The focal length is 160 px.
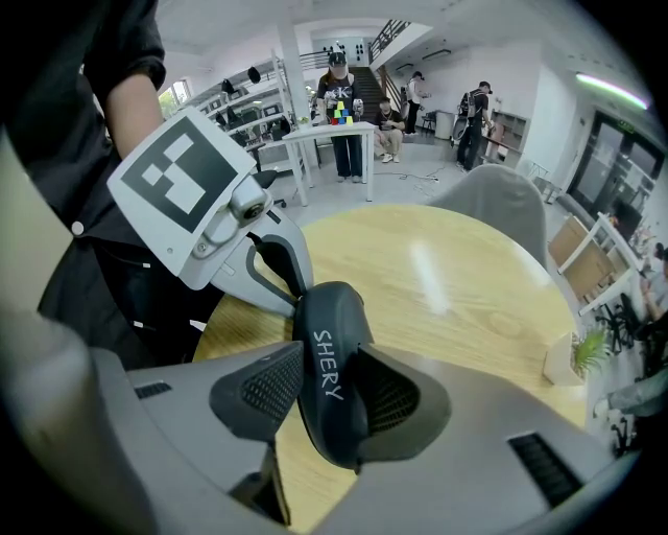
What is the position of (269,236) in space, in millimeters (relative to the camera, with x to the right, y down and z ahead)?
(-56, -26, 135)

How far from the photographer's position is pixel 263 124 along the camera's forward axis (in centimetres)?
219.4

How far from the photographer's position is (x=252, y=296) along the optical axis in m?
0.127

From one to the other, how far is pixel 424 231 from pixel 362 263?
0.127 m

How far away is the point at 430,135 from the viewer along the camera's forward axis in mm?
2949

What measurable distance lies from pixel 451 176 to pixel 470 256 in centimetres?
290.3

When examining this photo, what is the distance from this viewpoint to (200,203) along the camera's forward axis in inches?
3.05

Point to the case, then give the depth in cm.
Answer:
(332, 361), 10.4 cm

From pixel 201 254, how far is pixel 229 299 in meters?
0.152

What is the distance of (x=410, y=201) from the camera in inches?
66.76

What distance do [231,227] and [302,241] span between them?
68 mm

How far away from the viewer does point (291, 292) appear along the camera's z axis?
0.581 feet

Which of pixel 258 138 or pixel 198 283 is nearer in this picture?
pixel 198 283

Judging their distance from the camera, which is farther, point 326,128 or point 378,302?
point 326,128

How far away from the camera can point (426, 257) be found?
0.682ft

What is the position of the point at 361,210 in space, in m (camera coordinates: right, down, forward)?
(0.059, -0.110, 0.301)

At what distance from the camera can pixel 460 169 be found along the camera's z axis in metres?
2.140

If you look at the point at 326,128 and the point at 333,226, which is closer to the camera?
the point at 333,226
